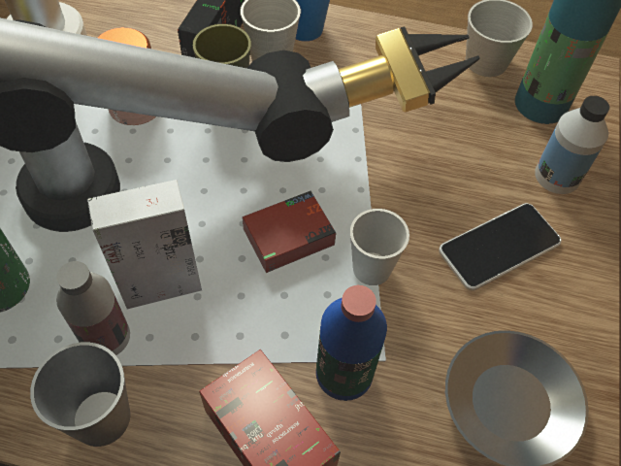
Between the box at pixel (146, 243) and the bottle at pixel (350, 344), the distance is 0.228 m.
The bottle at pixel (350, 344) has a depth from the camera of 0.626 m.
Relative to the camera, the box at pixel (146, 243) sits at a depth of 0.687 m.
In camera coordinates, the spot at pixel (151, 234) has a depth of 0.677 m.
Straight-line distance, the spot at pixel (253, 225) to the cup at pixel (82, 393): 0.264 m.
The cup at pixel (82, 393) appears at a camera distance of 0.716 m.
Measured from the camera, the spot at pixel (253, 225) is 0.815 m away.
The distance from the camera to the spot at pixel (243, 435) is 0.651 m.
